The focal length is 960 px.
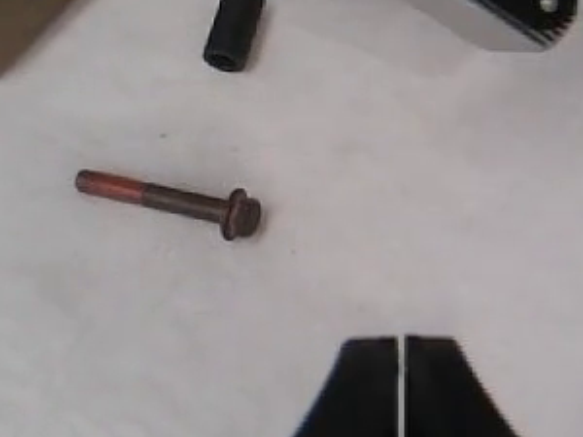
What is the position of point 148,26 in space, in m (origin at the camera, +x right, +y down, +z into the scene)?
(-0.062, -0.084, 0.422)

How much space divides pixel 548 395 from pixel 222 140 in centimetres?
16.4

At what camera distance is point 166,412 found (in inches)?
14.36

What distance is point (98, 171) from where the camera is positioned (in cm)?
39.8

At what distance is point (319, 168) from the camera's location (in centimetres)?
39.1

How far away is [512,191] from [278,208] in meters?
0.09

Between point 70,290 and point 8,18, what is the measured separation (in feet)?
0.37

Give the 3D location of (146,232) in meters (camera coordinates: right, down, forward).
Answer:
(-0.057, 0.005, 0.389)

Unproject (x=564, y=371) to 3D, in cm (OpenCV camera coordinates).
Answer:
(10.1, 5.7, 35.2)

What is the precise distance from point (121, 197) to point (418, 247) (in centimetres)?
11.8

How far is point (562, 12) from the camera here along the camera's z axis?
0.850ft

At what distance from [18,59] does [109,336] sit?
0.13 meters

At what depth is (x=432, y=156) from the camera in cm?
38.7

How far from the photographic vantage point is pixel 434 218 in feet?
1.24

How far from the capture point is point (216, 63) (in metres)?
0.40

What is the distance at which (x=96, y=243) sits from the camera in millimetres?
390

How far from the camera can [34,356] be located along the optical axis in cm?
37.7

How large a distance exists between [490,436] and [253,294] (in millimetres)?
287
